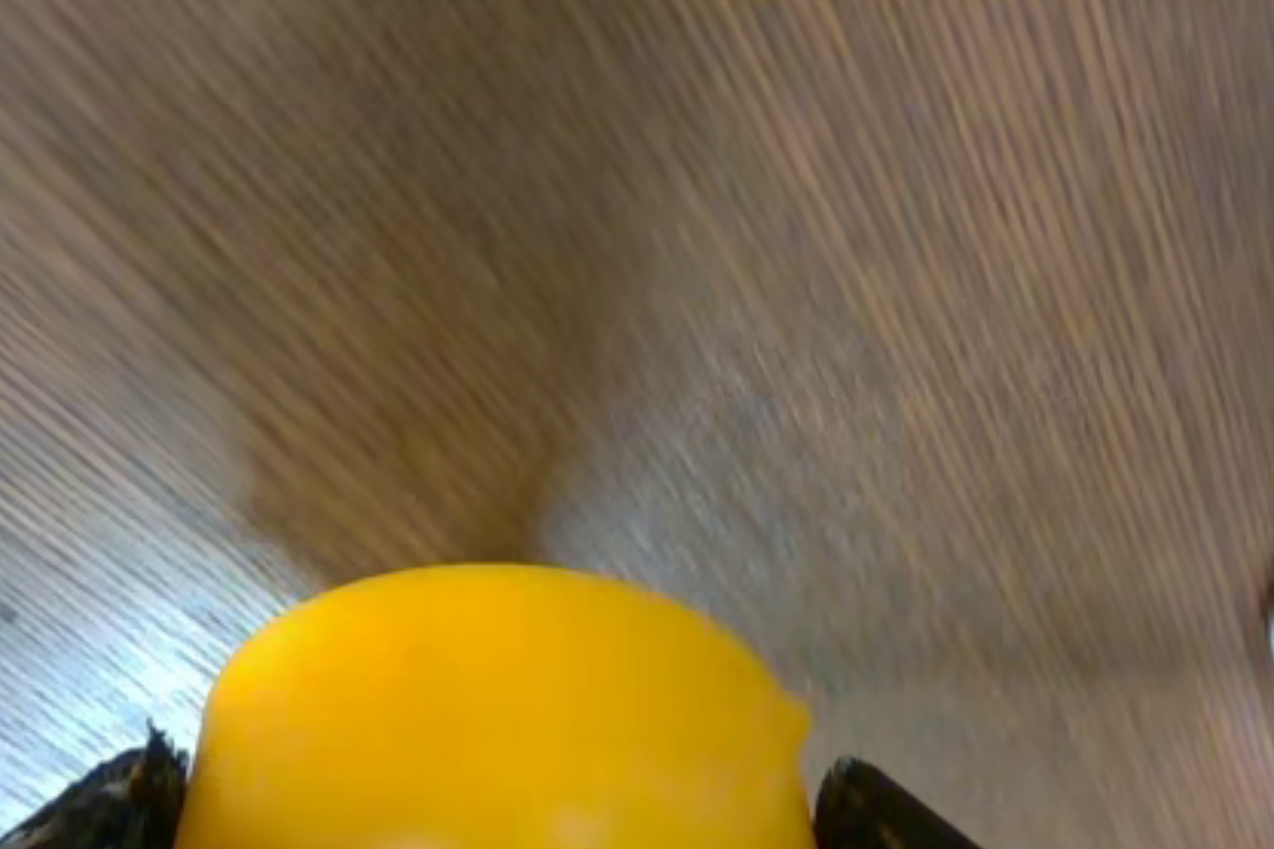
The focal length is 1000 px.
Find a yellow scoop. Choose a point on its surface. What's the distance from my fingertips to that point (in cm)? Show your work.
Where the fingertips would meet: at (504, 810), depth ≈ 9.5 cm
Yellow scoop: at (496, 826), depth ≈ 7.5 cm
Forward = object depth - fingertip depth = 7.5 - 9.5 = -2.0 cm
Right of the fingertips ≈ 0.0 cm
Down from the fingertips ≈ -0.6 cm
Distance = √(forward² + right² + down²) = √((-2.0)² + 0.0² + (-0.6)²) = 2.1 cm
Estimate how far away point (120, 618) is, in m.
0.129
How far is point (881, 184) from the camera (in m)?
0.126
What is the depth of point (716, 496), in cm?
14.3
